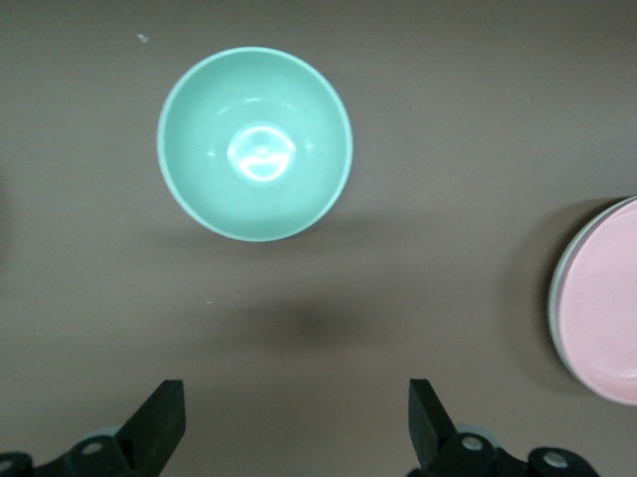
1. Tool frame: the mint-green bowl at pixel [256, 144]'s up/down offset from the tool axis?
5.1 in up
2. If you want to line up with the mint-green bowl, is it a left or a right move?
left
3. Along the direction of approach, how far does the pale pink plate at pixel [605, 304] lie ahead of the tips?
7.6 in
4. How much approach distance remains between the fingertips and the mint-green bowl?
6.3 in
5. From the wrist camera view, is the pale pink plate on the gripper's left side? Yes or no?
no
